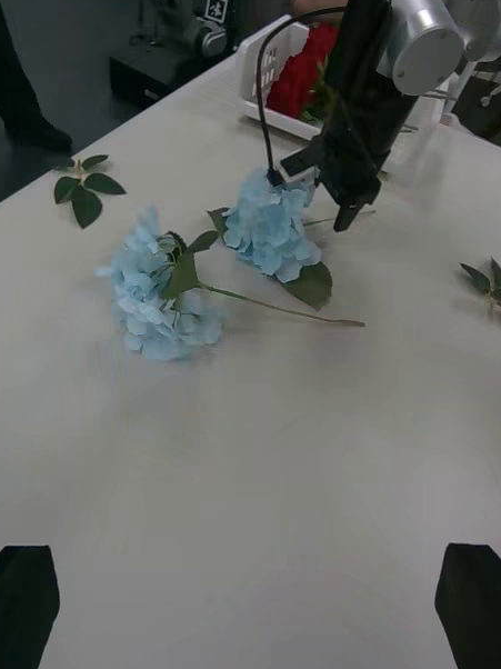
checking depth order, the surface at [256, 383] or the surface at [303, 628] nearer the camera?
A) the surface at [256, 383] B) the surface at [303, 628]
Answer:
B
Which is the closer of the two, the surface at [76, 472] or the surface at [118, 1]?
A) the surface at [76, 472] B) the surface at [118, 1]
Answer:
A
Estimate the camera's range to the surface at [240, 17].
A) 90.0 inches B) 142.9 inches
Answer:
A
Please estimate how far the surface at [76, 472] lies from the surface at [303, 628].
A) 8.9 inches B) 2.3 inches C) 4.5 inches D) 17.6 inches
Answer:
A
